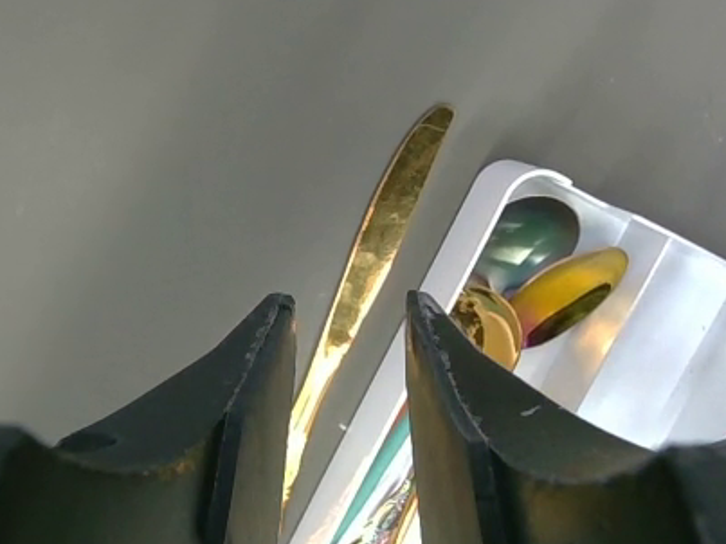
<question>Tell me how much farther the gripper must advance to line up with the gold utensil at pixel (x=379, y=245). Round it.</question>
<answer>0.11 meters</answer>
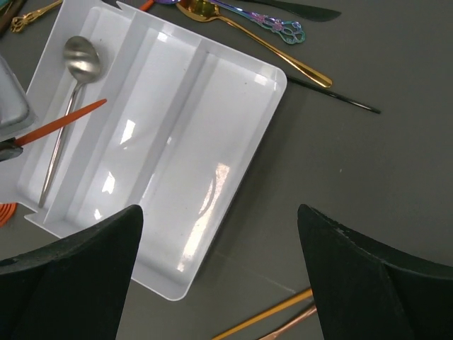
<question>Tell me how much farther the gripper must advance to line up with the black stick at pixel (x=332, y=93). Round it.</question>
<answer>0.18 meters</answer>
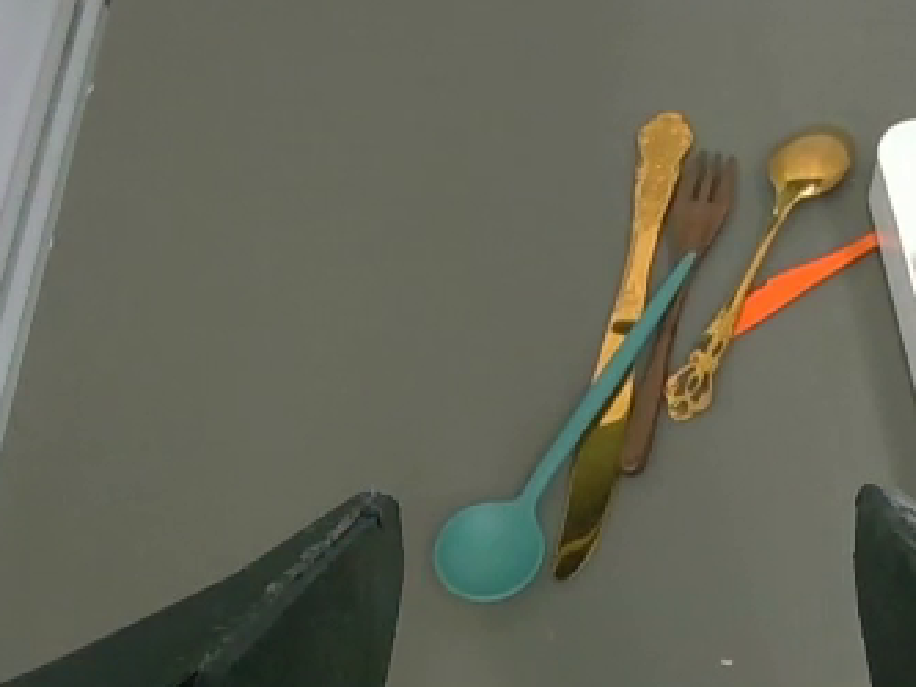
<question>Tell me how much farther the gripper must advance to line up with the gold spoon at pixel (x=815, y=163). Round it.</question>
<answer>0.31 meters</answer>
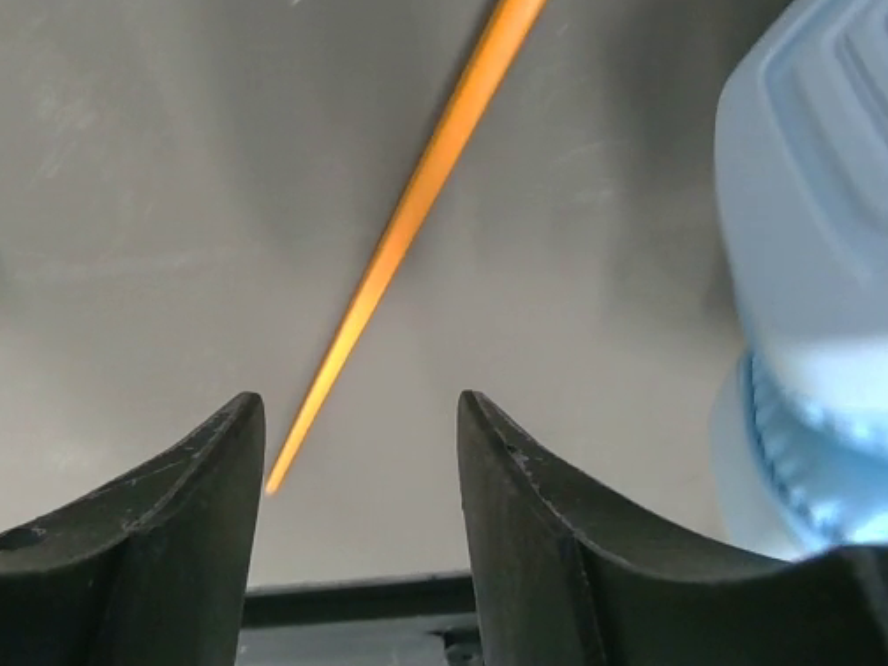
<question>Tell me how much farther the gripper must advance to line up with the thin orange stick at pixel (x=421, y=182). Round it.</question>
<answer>0.04 meters</answer>
